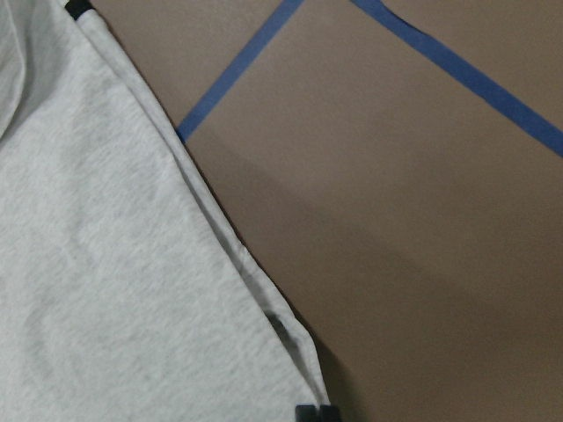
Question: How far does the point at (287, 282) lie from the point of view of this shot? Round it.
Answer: 22 cm.

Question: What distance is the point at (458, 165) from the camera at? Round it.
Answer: 20 cm.

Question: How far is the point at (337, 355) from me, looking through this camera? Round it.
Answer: 21 cm.

